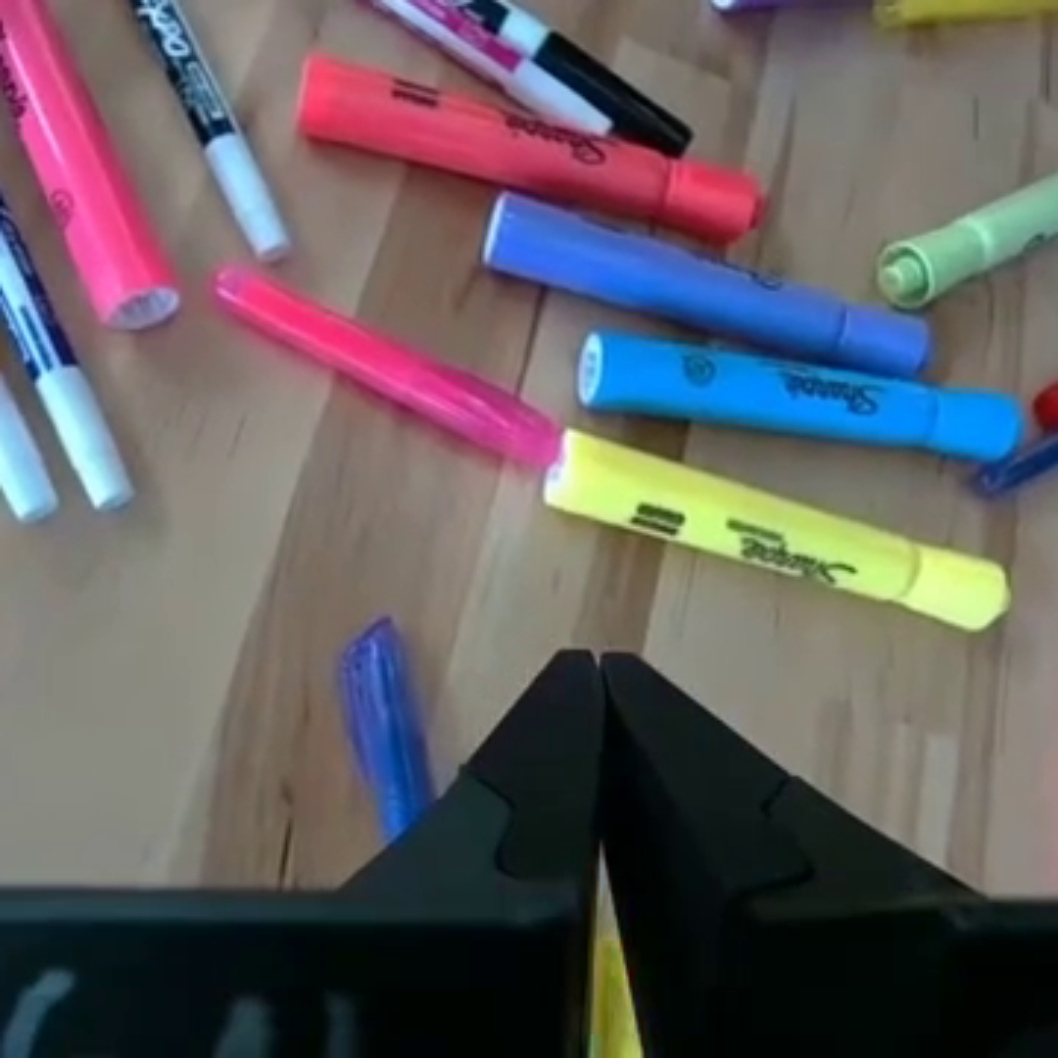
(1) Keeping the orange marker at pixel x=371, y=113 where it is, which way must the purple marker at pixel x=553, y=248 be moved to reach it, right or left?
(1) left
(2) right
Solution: 1
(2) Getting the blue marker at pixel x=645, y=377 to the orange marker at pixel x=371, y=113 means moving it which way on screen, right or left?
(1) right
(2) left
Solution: 2
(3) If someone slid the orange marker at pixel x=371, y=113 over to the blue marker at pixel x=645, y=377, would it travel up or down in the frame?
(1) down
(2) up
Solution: 1
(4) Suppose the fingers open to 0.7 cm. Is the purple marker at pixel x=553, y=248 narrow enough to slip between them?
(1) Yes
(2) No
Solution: 2
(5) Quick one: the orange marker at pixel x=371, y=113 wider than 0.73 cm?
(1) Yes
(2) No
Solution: 1
